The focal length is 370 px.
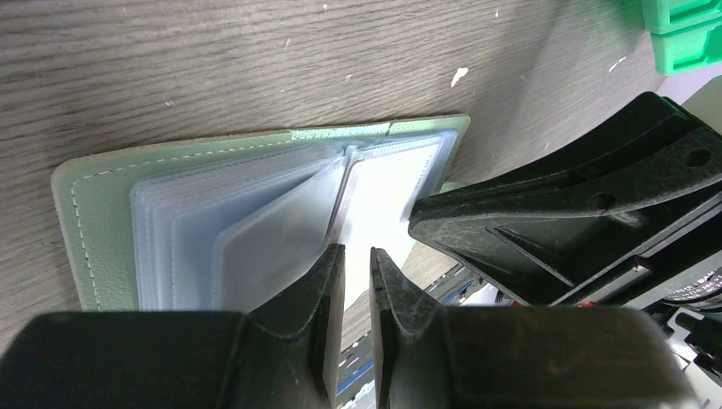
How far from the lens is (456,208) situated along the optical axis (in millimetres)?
169

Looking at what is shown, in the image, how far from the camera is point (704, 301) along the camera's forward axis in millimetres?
174

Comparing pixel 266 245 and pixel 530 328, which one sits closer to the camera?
pixel 530 328

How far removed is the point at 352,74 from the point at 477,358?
0.10 meters

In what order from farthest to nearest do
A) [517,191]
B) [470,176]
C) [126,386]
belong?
[470,176] > [517,191] > [126,386]

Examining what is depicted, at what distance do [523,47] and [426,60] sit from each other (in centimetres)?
7.4

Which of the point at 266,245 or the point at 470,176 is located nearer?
the point at 266,245

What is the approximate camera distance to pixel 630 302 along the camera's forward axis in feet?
0.54

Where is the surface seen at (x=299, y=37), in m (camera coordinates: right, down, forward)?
(-0.016, -0.044, 0.095)

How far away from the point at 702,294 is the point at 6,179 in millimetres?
254

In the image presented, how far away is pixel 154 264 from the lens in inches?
4.07

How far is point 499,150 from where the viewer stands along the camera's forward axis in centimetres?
23.6

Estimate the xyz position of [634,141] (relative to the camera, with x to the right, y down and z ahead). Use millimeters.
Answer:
(117, -28, 155)

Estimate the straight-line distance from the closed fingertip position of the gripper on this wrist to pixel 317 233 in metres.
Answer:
0.02

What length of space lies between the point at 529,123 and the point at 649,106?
8.9 centimetres

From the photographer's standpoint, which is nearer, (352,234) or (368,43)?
(368,43)

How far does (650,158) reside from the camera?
0.14 m

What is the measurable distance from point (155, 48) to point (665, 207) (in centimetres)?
17.8

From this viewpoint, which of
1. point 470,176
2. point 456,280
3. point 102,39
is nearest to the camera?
point 102,39

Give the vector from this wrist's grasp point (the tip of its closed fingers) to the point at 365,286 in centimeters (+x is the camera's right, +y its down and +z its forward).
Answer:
(0.5, 2.7, 5.9)

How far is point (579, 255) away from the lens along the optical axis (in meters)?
0.17

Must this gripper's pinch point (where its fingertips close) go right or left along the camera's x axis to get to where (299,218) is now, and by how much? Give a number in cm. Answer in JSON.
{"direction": "left", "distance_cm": 2.0}

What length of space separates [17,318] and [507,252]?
176mm

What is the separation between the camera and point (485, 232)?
0.552 feet

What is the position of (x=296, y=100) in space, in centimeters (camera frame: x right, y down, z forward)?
(-1.9, -3.1, 10.6)

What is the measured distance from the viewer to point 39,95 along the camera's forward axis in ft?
0.22

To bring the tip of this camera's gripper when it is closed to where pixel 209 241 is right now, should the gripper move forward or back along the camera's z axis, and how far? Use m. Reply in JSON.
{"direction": "back", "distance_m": 0.037}
